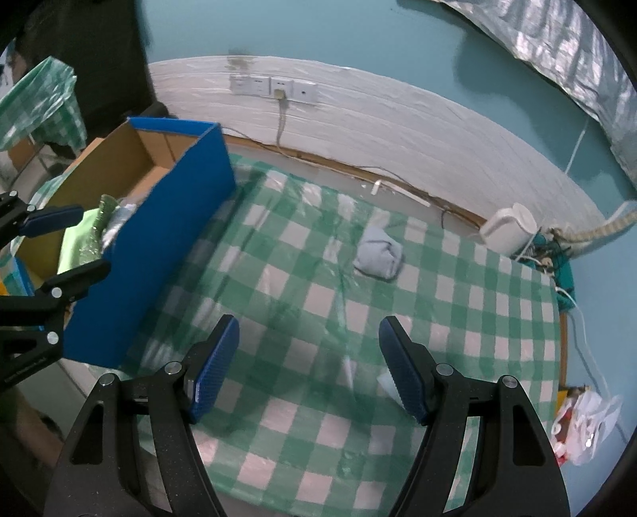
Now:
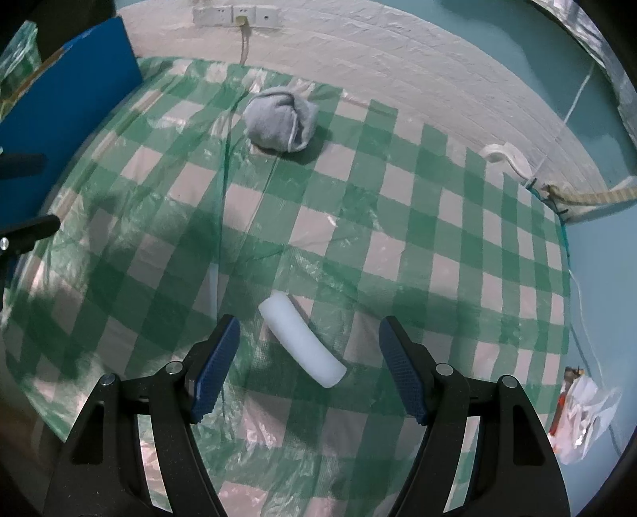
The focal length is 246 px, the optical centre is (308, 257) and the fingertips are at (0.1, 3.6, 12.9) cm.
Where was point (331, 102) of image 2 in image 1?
[400, 227]
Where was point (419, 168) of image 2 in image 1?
[456, 273]
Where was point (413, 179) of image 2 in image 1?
[453, 282]
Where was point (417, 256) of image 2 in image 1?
[456, 334]
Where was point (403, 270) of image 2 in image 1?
[449, 344]
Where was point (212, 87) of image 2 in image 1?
[311, 210]
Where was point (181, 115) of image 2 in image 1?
[295, 239]
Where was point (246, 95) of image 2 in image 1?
[341, 222]
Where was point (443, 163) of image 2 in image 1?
[471, 266]
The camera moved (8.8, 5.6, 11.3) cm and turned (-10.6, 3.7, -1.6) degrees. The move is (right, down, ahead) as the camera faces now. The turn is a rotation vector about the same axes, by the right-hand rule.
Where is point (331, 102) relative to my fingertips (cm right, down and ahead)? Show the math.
Same point in image 1: (400, 227)
Lens distortion: too large to triangulate
Depth by eye ≈ 20.5 cm
Right of the camera ≈ 2.2 cm
Down from the camera ≈ -15.2 cm
From the fingertips = (right, down, depth) - fingertips = (2.2, -15.2, 20.5) - (0.1, 3.6, 12.9) = (2.1, -18.8, 7.6) cm
Would closing now pinch that exact spot? no
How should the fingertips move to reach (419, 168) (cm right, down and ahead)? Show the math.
Same point in image 1: (456, 273)
Lens distortion: too large to triangulate
Depth by eye ≈ 20.5 cm
Right of the camera ≈ 10.5 cm
Down from the camera ≈ -8.5 cm
From the fingertips = (right, down, depth) - fingertips = (10.5, -8.5, 20.5) - (0.1, 3.6, 12.9) = (10.4, -12.1, 7.6) cm
Would closing now pinch that exact spot? no
